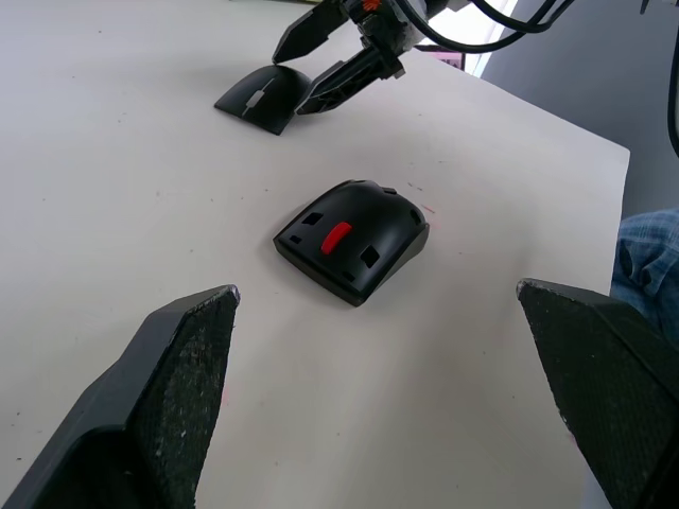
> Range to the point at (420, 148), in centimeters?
37.0 cm
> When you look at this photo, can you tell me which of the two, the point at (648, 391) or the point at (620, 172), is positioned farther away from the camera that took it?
the point at (620, 172)
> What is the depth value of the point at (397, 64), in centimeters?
30.0 cm
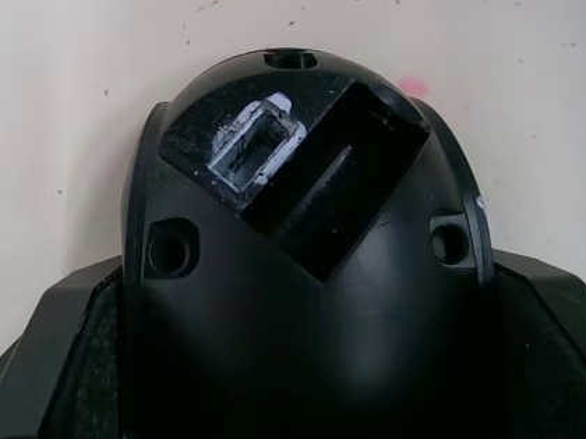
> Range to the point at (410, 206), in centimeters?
8.3 cm
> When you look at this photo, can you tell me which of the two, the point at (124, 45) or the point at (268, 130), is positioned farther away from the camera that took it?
the point at (124, 45)
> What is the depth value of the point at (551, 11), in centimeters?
11.6 cm
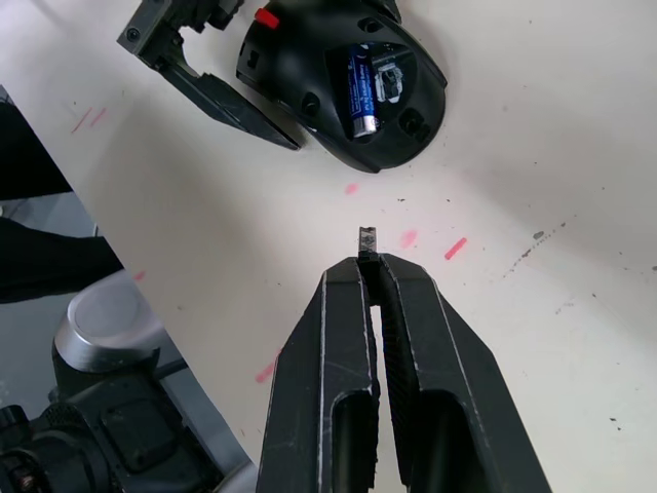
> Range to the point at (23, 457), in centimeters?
27.7 cm
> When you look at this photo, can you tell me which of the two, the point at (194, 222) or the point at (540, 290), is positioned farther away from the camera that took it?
the point at (194, 222)
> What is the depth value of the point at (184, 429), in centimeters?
35.6 cm
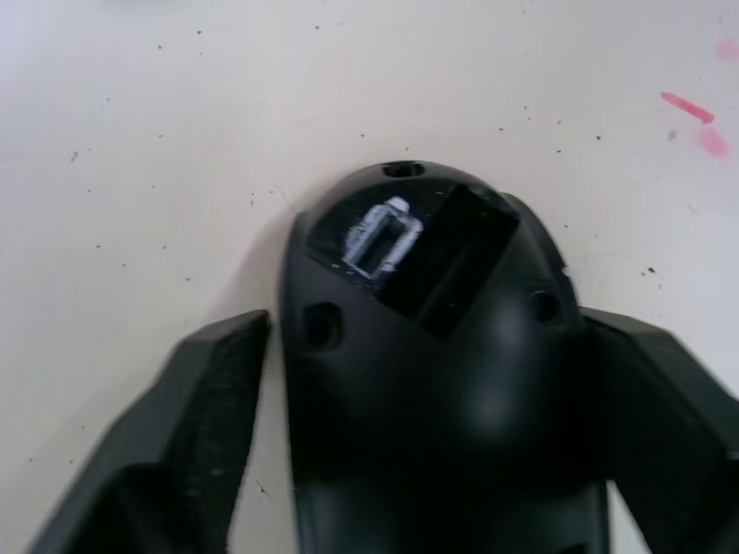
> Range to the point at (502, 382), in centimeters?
7.8 cm
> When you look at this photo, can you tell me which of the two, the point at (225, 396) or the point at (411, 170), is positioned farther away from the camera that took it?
the point at (411, 170)
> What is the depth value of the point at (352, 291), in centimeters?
8.2 cm
